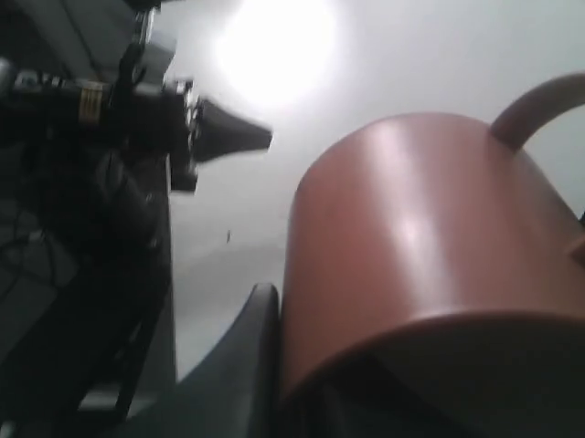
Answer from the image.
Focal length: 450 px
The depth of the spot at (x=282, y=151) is 583 mm.
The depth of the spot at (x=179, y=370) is 417 mm.
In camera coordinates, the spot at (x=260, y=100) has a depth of 658 mm.
